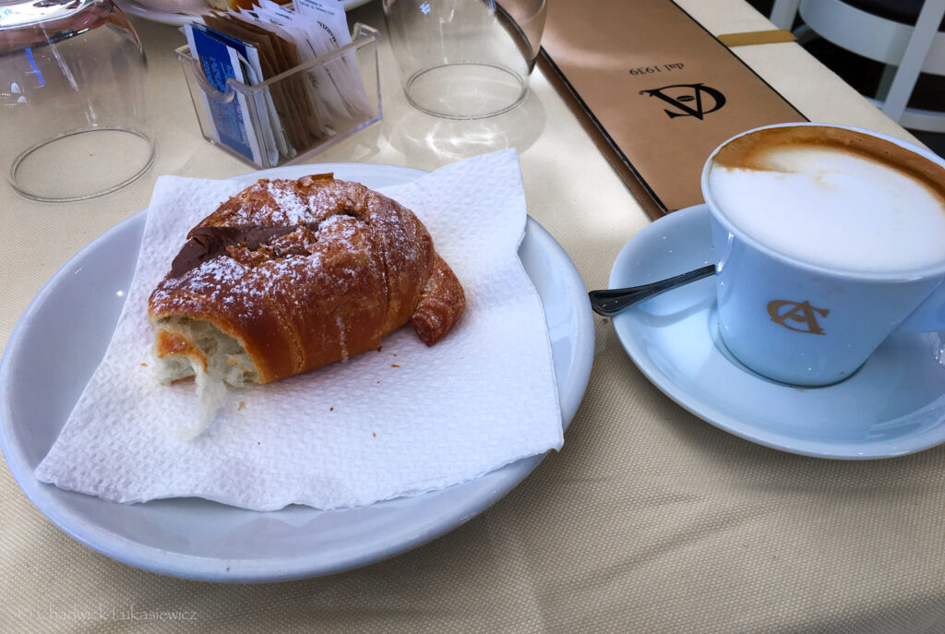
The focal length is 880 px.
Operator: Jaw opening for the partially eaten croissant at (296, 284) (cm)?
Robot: 6.5
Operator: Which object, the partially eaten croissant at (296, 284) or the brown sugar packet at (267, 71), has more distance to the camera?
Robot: brown sugar packet
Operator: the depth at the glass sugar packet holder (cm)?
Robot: 38.8
